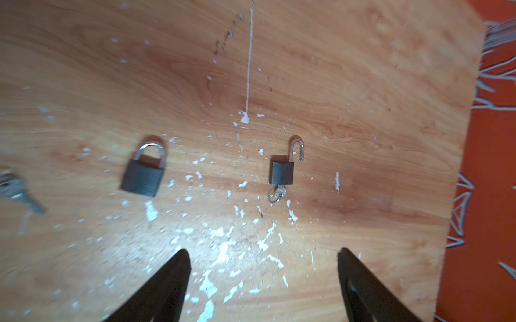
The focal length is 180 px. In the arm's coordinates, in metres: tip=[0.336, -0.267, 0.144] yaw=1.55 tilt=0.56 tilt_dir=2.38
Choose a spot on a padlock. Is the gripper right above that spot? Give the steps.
Padlock: at (142, 177)
Going straight down, the gripper lands at: (216, 193)
Gap right in the picture ≈ -0.073 m
Gap up in the picture ≈ 0.025 m
Picture right, in the arm's axes = (cos(yaw), sin(yaw)) = (cos(1.55), sin(1.55)) = (0.021, 1.000)
Picture up, in the arm's axes = (-sin(yaw), cos(yaw)) = (-1.000, 0.021)
Move = gap right × picture right + gap up × picture up = -0.073 × (0.021, 1.000) + 0.025 × (-1.000, 0.021) = (-0.027, -0.072) m
New position = tip + move = (0.336, -0.267) + (-0.027, -0.072) = (0.309, -0.339) m
Length of the move = √((-0.027)² + (-0.072)²) = 0.077 m
Lined up (within 0.02 m)? 0.077 ≥ 0.02, so no
